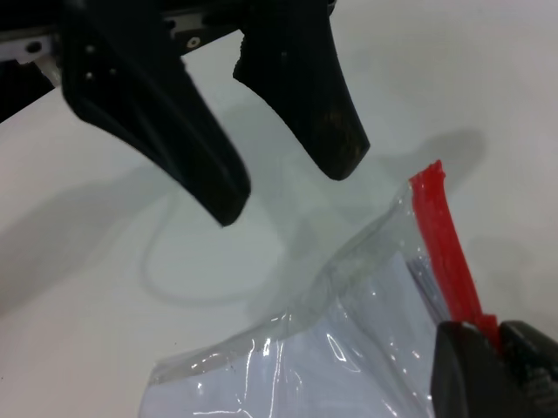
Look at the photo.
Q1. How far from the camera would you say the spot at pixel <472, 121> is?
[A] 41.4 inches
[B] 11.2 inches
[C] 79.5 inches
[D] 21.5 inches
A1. B

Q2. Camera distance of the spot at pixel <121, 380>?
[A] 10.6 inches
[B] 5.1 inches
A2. A

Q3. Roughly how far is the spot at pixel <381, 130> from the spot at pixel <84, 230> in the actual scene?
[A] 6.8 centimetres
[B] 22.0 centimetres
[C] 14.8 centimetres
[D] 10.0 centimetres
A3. B

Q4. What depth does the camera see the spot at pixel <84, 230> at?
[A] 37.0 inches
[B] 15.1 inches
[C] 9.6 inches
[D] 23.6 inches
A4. B

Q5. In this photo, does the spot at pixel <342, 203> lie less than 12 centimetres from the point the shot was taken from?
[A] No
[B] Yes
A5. A

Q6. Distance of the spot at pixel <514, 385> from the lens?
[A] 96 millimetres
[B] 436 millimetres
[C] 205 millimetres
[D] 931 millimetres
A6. A

